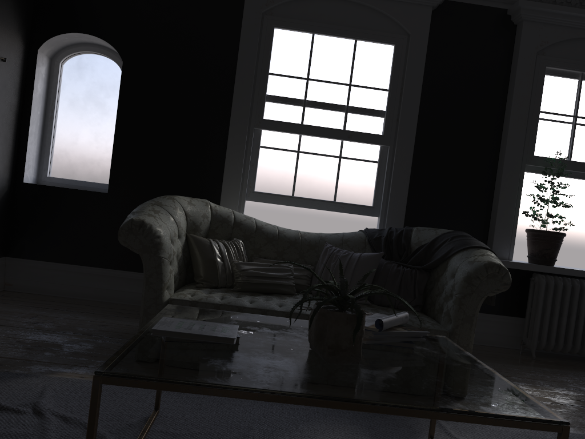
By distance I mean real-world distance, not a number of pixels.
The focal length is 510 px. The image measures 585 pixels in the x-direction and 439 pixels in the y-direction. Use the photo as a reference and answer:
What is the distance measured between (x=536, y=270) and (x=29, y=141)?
5.19 m

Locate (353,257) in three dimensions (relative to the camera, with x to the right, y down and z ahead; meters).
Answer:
(0.50, 0.23, 4.19)

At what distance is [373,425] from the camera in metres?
2.77

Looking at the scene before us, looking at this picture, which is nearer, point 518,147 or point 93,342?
point 93,342

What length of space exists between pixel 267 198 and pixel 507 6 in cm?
315

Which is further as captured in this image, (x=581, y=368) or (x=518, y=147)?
(x=518, y=147)

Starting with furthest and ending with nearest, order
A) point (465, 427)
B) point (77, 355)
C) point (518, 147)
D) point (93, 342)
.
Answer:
point (518, 147), point (93, 342), point (77, 355), point (465, 427)

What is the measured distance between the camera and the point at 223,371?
162cm

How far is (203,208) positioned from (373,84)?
2159mm

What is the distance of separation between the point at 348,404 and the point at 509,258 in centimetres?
419

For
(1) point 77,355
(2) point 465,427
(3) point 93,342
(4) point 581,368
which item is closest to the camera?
(2) point 465,427

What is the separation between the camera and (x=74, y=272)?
5.05 metres

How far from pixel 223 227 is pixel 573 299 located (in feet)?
11.4

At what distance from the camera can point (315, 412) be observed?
2842mm

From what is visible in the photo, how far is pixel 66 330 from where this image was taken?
12.8 feet

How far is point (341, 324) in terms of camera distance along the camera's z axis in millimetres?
1847

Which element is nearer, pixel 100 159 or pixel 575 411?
pixel 575 411

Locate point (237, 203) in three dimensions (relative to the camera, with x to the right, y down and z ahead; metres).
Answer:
(-0.54, -0.26, 4.99)

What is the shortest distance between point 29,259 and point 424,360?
434 centimetres

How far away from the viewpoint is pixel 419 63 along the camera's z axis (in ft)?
16.5

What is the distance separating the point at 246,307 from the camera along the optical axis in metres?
3.53

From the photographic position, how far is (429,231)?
14.4ft

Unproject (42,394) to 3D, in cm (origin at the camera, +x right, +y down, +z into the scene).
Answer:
(-128, 85, 260)
